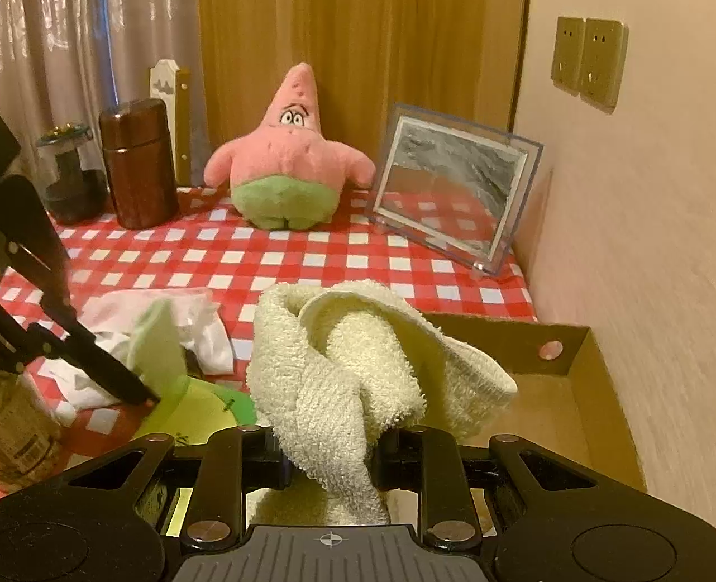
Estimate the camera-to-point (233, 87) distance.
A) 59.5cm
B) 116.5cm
A)
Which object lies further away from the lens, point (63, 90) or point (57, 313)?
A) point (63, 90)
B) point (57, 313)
A)
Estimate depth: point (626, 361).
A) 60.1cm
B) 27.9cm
B)
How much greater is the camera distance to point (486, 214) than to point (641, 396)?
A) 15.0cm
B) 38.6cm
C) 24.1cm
C)
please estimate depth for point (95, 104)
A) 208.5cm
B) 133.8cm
B)
